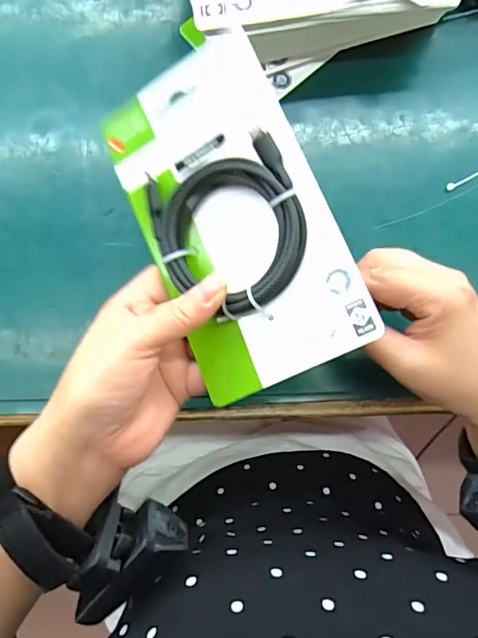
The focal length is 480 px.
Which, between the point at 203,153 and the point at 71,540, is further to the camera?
the point at 203,153

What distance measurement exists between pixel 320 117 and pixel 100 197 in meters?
0.182

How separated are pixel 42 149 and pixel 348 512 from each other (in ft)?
1.195

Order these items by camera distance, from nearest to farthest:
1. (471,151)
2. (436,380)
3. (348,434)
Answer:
(436,380)
(471,151)
(348,434)

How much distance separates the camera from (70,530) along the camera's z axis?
0.796ft

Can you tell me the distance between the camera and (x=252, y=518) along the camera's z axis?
0.351m

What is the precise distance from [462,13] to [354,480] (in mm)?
392

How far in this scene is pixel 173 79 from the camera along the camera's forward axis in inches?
10.73

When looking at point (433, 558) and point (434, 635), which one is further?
point (433, 558)

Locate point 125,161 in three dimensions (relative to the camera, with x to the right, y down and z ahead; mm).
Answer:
(-67, -92, 283)

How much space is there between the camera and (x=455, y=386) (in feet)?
0.875

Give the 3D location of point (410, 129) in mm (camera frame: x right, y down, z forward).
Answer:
(132, -146, 371)

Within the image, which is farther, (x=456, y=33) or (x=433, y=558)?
(x=456, y=33)

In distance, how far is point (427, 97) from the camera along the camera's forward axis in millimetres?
376

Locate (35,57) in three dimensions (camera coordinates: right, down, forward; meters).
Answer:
(-0.163, -0.209, 0.385)

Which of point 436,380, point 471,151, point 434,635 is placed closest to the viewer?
point 434,635

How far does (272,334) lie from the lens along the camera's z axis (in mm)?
250

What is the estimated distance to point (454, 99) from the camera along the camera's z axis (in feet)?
1.226

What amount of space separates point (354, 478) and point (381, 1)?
0.365 metres

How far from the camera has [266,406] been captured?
13.65 inches

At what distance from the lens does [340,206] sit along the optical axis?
1.207 feet

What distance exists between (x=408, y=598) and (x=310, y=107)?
0.336m

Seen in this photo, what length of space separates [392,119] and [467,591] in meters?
0.321
